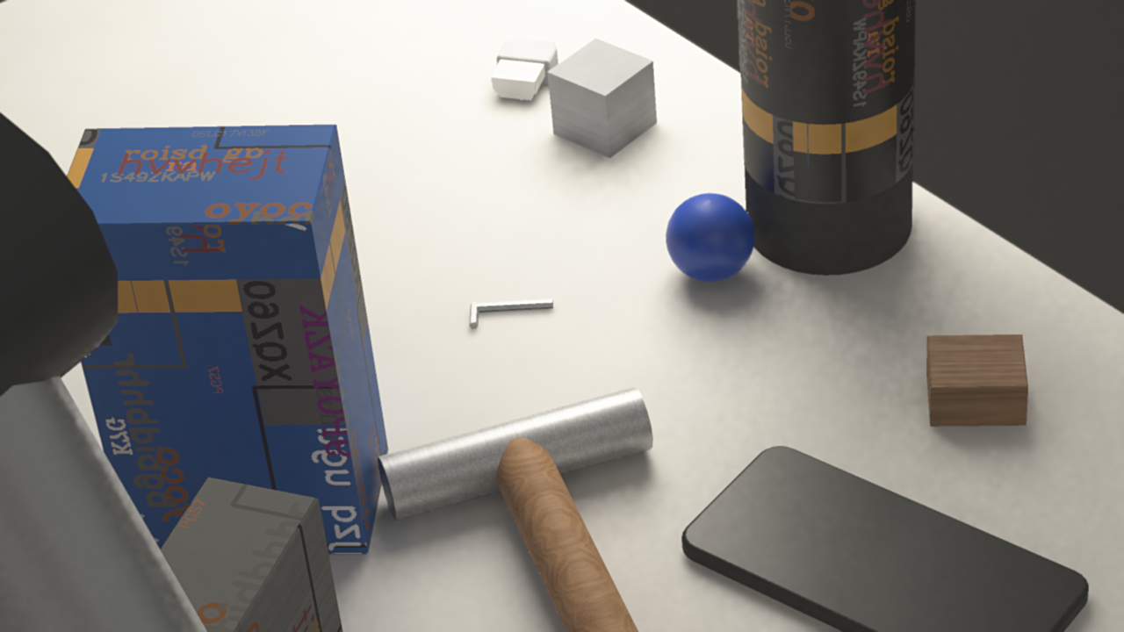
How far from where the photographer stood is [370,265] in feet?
3.83

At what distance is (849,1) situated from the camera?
3.431 ft

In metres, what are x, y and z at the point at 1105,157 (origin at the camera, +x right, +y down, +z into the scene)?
(0.493, -0.144, 2.302)

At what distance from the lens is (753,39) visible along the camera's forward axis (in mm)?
1078

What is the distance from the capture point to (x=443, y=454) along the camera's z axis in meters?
1.02

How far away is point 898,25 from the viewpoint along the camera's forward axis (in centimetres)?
106.7

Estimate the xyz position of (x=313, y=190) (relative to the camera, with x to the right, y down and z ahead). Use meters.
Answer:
(-0.091, -0.046, 0.927)

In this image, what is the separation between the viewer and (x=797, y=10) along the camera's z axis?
3.448 ft

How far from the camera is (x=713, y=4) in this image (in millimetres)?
2554

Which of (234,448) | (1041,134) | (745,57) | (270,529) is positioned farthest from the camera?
(1041,134)

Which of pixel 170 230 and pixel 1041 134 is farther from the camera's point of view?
pixel 1041 134

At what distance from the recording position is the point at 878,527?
995mm

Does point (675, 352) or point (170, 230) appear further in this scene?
point (675, 352)

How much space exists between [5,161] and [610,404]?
536 millimetres

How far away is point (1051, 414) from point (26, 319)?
617 mm

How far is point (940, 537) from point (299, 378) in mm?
257

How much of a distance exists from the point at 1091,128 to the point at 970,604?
144.7 cm
